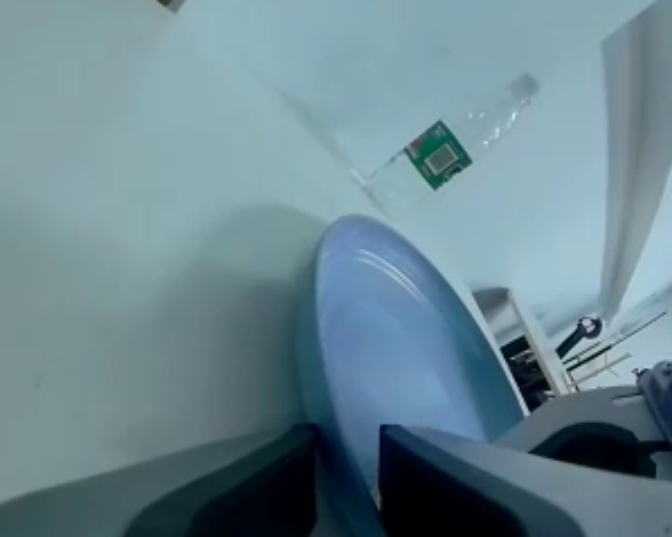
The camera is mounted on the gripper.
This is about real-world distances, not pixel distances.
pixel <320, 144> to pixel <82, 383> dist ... 0.338 m
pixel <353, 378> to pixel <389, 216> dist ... 0.289 m
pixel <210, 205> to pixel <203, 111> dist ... 0.091 m
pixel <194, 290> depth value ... 0.131 m
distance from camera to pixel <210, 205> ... 0.168 m
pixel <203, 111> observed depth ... 0.212 m
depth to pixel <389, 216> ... 0.413 m
